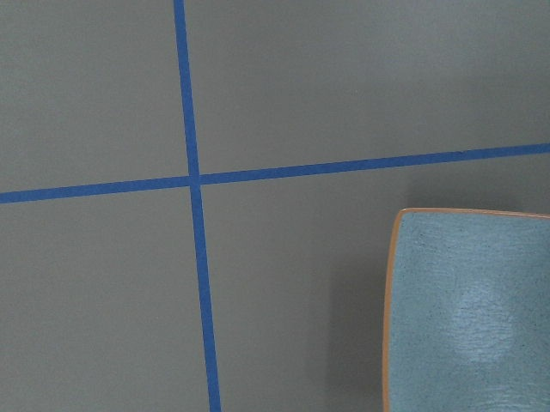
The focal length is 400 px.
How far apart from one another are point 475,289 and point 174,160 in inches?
11.98

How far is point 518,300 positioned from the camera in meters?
0.362

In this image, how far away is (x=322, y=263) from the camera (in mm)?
388

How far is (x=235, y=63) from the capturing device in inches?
15.62

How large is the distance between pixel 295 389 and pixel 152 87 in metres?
0.321

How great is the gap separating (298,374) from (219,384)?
0.245 feet

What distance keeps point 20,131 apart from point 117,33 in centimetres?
13.2

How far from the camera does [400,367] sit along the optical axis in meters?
0.331

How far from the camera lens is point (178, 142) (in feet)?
1.266

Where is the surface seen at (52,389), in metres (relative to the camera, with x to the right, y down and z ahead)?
(-0.202, 0.165, 0.360)

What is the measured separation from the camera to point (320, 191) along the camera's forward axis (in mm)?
393

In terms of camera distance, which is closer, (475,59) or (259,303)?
(259,303)

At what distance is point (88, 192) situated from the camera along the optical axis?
0.374 m

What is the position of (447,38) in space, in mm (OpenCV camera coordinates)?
(181, -178, 417)

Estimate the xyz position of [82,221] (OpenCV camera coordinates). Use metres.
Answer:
(-0.180, 0.013, 0.373)

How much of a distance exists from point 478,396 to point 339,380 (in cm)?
12.2

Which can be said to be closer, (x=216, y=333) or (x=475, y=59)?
(x=216, y=333)

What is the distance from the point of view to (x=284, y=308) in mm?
382

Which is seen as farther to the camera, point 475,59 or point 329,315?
point 475,59

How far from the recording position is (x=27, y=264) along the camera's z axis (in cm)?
36.6

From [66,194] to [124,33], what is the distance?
0.167 meters
